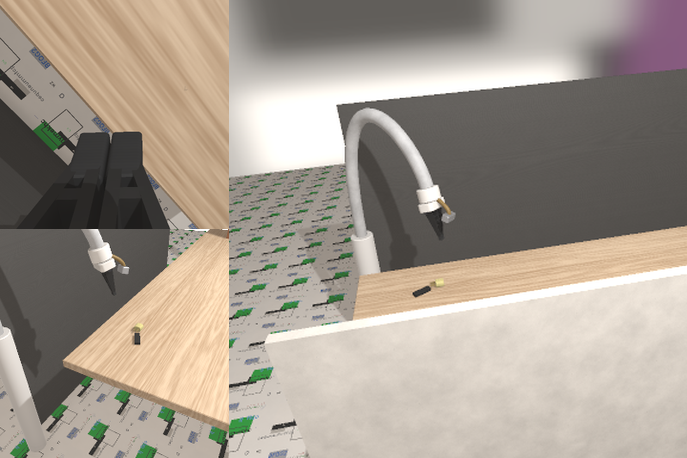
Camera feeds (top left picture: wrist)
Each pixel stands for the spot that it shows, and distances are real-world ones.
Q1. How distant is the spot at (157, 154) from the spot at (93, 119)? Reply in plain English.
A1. Straight line: 27.4 inches.

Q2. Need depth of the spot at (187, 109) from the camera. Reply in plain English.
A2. The camera is 7.3 inches from the spot at (187, 109).

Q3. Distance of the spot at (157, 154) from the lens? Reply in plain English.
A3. Around 7.7 inches.

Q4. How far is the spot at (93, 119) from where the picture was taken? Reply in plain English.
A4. The depth is 34.8 inches.

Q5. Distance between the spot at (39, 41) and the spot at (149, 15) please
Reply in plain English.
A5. Roughly 2.8 inches.

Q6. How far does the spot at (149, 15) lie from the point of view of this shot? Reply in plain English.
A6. It's roughly 6.6 inches from the lens.

